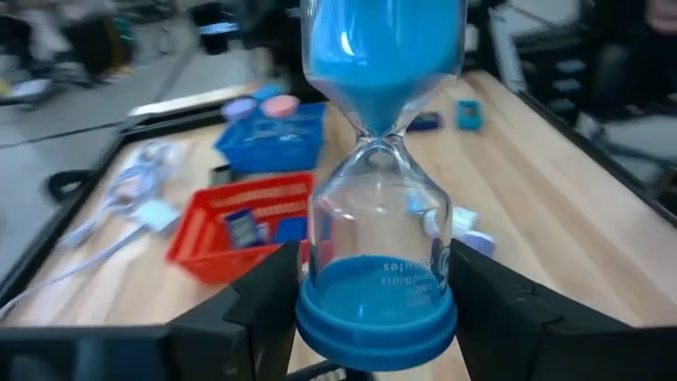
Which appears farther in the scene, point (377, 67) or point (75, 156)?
point (75, 156)

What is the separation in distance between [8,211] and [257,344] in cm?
295.8

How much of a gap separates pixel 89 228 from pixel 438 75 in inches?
21.84

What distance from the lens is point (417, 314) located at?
3.09 inches

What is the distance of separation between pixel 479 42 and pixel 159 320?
0.682m

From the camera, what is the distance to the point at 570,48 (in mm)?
654

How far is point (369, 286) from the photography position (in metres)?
0.078

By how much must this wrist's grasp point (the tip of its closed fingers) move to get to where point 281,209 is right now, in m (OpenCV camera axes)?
(-0.084, 0.000, 0.318)

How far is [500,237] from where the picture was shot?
363mm

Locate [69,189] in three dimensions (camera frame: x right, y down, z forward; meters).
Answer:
(-0.448, -0.006, 0.558)

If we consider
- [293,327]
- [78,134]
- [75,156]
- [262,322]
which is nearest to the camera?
[262,322]

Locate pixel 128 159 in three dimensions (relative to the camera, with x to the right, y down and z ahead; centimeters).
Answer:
(-38.7, -6.3, 61.8)

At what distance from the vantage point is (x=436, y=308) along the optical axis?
3.21 inches

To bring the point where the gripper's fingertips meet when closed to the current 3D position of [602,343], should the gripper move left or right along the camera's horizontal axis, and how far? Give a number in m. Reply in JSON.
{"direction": "right", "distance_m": 0.026}

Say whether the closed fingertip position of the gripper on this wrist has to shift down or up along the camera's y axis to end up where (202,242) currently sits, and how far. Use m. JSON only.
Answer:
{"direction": "down", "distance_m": 0.038}

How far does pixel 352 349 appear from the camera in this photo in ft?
0.248

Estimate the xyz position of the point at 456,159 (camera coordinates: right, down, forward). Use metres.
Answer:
(0.158, -0.047, 0.473)

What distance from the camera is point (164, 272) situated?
403 millimetres

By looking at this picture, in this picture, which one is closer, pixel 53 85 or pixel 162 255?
pixel 162 255

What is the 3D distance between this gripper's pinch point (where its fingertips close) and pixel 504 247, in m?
0.292

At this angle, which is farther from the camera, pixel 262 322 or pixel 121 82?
pixel 121 82

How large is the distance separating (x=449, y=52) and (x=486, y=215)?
0.347 meters

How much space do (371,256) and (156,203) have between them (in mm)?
478

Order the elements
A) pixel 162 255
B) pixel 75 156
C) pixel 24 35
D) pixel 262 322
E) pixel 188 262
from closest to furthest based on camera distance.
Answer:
1. pixel 262 322
2. pixel 188 262
3. pixel 162 255
4. pixel 75 156
5. pixel 24 35

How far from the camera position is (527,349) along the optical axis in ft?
0.204

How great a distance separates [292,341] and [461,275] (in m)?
0.047

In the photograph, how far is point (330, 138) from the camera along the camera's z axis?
56.9cm
